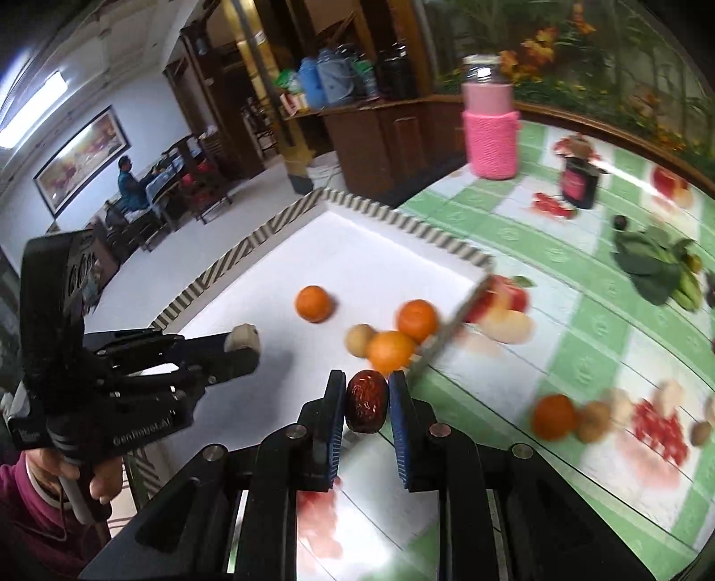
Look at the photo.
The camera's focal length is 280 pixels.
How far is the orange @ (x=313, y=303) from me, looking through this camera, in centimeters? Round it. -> That's 22cm.
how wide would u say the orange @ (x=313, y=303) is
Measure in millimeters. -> Somewhere near 29mm.
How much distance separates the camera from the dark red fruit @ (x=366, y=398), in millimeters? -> Somewhere near 111mm.
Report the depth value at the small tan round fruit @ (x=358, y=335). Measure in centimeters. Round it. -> I'd say 19cm.
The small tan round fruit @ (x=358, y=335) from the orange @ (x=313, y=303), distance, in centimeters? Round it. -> I'd say 5cm.
